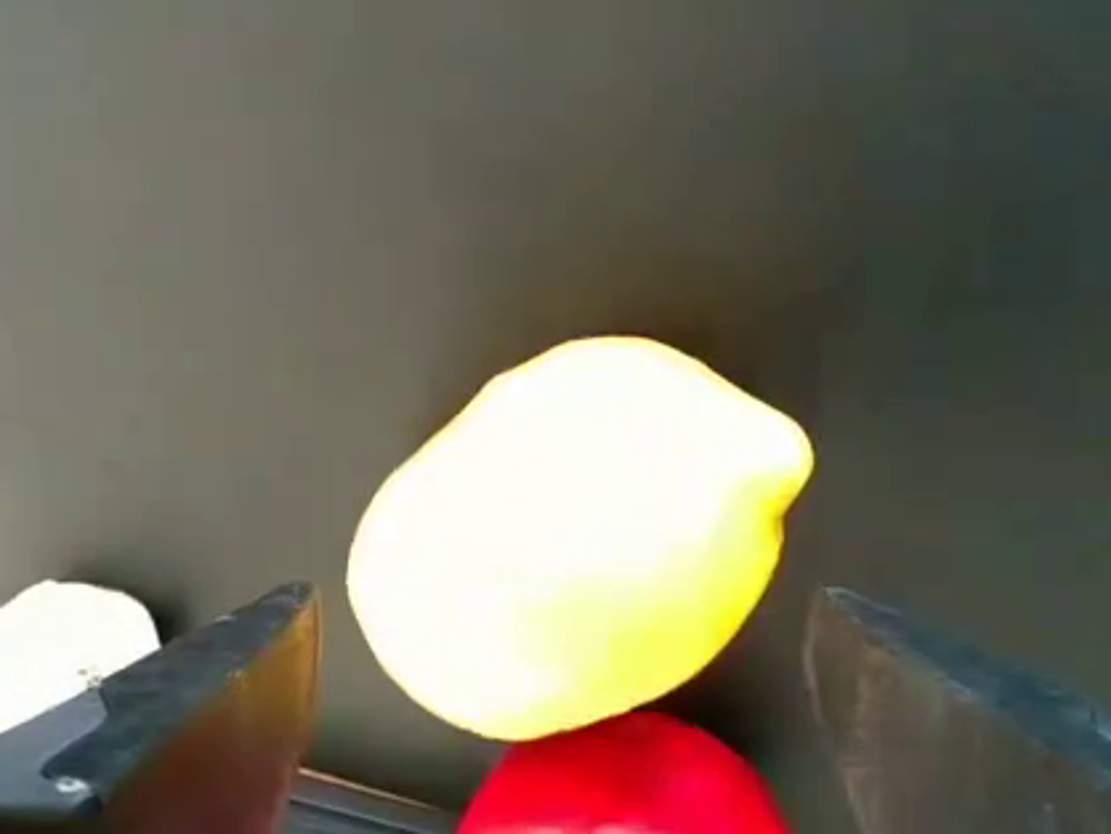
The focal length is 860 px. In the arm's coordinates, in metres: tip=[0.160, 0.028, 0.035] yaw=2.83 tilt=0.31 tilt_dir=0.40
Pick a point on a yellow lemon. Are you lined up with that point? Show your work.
Yellow lemon: at (567, 545)
Going straight down, the gripper lands at: (568, 626)
Offset right in the image: about -0.001 m
Offset up in the image: about 0.010 m
Image right, in the arm's axes = (cos(yaw), sin(yaw)) = (cos(2.83), sin(2.83)) = (-0.952, 0.307)
Image up, in the arm's axes = (-sin(yaw), cos(yaw)) = (-0.307, -0.952)
Move = offset right * image right + offset up * image up = -0.001 * (-0.952, 0.307) + 0.010 * (-0.307, -0.952) = (-0.002, -0.010) m
Target = tip + move = (0.160, 0.028) + (-0.002, -0.010) = (0.158, 0.018) m
Length of the move = sqrt((-0.002)^2 + (-0.010)^2) = 0.010 m
Lined up (within 0.02 m)? 0.010 < 0.02, so yes
